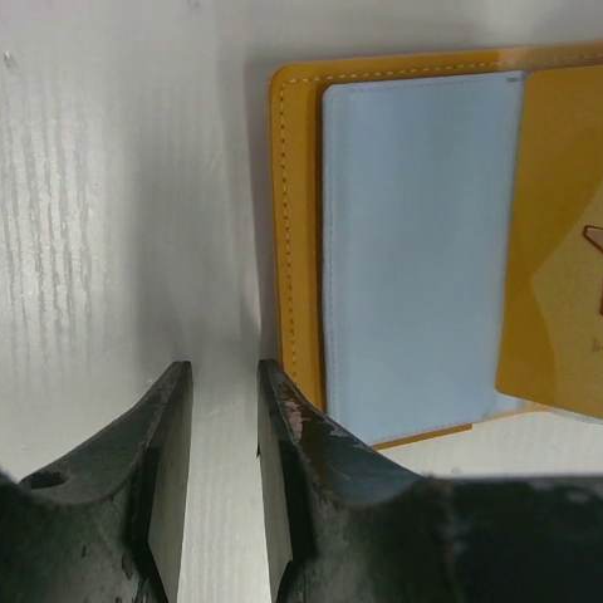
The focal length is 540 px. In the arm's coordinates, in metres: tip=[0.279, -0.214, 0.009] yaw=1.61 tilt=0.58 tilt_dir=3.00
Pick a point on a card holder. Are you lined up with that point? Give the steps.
Card holder: pixel (295, 226)
Where the gripper would land: (222, 366)
Offset right in the image ≈ 0.019 m
Offset up in the image ≈ 0.040 m
Image right, in the arm's axes = (cos(yaw), sin(yaw)) = (cos(1.61), sin(1.61)) = (-0.039, 0.999)
Image up, in the arm's axes = (-sin(yaw), cos(yaw)) = (-0.999, -0.039)
Move = offset right * image right + offset up * image up = 0.019 * (-0.039, 0.999) + 0.040 * (-0.999, -0.039) = (-0.041, 0.017) m
Target = tip + move = (0.279, -0.214) + (-0.041, 0.017) = (0.238, -0.197) m
Length of the move = sqrt((-0.041)^2 + 0.017^2) = 0.044 m
Lined up (within 0.02 m)? 0.044 >= 0.02, so no
